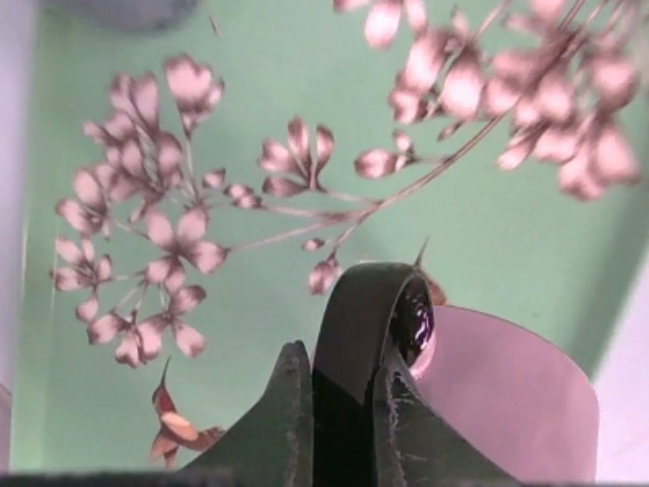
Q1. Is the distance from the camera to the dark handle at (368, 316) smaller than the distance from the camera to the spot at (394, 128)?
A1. Yes.

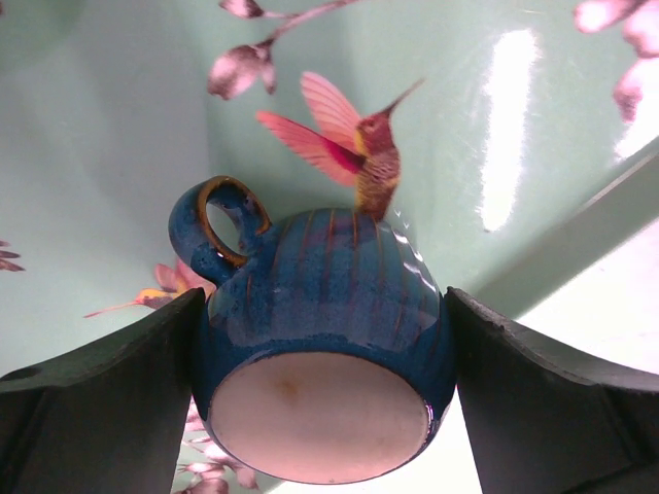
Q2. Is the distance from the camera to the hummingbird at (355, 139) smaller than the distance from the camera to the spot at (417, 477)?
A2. Yes.

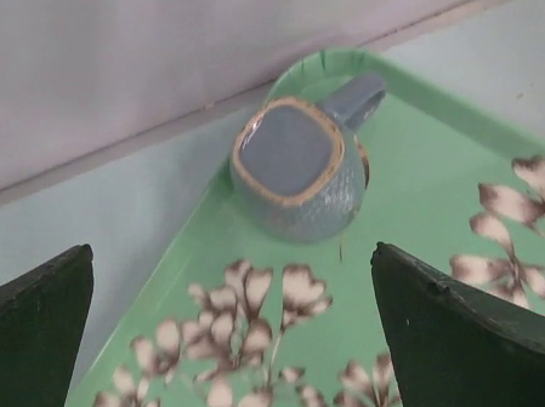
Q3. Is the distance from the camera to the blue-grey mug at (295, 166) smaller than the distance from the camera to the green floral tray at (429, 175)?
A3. Yes.

